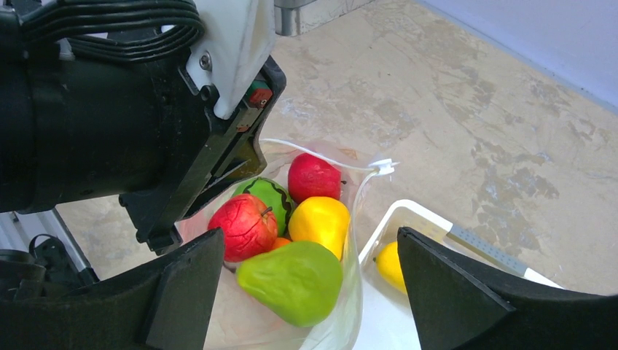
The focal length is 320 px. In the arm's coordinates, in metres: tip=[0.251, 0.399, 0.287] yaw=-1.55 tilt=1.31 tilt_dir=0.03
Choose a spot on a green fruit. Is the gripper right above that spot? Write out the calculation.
Green fruit: pixel (290, 277)
Where the gripper would land: (321, 287)
Offset right in the image ≈ -0.026 m
Offset up in the image ≈ 0.008 m
Image right, in the arm's axes = (cos(yaw), sin(yaw)) = (cos(-1.55), sin(-1.55)) = (0.021, -1.000)
Image up, in the arm's axes = (-sin(yaw), cos(yaw)) = (1.000, 0.021)
Move = offset right × image right + offset up × image up = -0.026 × (0.021, -1.000) + 0.008 × (1.000, 0.021) = (0.007, 0.026) m
Goal = tip + move = (0.251, 0.399) + (0.007, 0.026) = (0.258, 0.425) m
Length of the move = √(0.007² + 0.026²) = 0.027 m
Lined up (within 0.02 m)? 0.027 ≥ 0.02, so no
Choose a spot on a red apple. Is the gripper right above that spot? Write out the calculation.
Red apple: pixel (314, 178)
Where the gripper would land: (321, 287)
Offset right in the image ≈ -0.007 m
Offset up in the image ≈ 0.132 m
Image right, in the arm's axes = (cos(yaw), sin(yaw)) = (cos(-1.55), sin(-1.55)) = (0.021, -1.000)
Image up, in the arm's axes = (-sin(yaw), cos(yaw)) = (1.000, 0.021)
Move = offset right × image right + offset up × image up = -0.007 × (0.021, -1.000) + 0.132 × (1.000, 0.021) = (0.132, 0.010) m
Goal = tip + move = (0.251, 0.399) + (0.132, 0.010) = (0.383, 0.409) m
Length of the move = √(0.132² + 0.010²) = 0.132 m
Lined up (within 0.02 m)? 0.132 ≥ 0.02, so no
